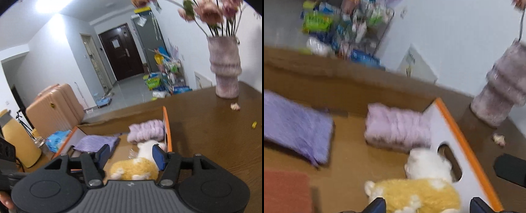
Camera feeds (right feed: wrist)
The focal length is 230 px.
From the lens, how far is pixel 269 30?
2153 millimetres

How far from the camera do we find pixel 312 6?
272.4 cm

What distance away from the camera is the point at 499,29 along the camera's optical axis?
900 millimetres

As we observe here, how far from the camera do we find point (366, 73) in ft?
1.655

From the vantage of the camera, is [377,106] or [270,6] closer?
[377,106]

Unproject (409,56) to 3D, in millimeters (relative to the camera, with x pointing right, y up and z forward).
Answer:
(90, 331, 1479)

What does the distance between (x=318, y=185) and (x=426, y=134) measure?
177 millimetres

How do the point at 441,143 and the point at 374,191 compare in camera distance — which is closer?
the point at 374,191

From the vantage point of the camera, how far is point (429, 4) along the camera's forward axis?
4.747 ft

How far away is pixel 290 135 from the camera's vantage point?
240 mm

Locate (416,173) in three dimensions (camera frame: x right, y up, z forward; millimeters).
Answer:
(25, -79, 260)

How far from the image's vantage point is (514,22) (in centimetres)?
82.9

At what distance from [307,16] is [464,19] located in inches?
77.05

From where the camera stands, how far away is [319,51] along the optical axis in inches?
83.14

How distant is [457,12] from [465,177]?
1.128 meters

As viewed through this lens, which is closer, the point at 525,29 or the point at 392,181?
the point at 392,181

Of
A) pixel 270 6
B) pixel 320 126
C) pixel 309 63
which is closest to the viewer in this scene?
pixel 320 126

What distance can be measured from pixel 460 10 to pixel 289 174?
4.006ft

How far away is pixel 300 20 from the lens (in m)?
2.683

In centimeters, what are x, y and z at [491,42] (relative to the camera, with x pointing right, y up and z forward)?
(41.6, 30.0, 93.1)

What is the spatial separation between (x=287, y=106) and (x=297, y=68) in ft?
0.182

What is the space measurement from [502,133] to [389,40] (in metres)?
1.443

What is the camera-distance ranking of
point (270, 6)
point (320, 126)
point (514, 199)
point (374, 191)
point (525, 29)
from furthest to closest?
1. point (270, 6)
2. point (525, 29)
3. point (514, 199)
4. point (320, 126)
5. point (374, 191)
